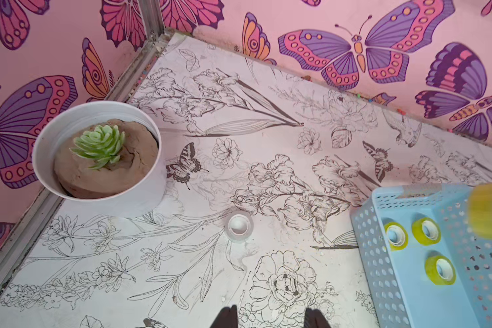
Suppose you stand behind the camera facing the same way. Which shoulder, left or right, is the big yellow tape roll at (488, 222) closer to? Right
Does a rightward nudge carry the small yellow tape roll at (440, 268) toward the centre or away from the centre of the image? Away from the centre
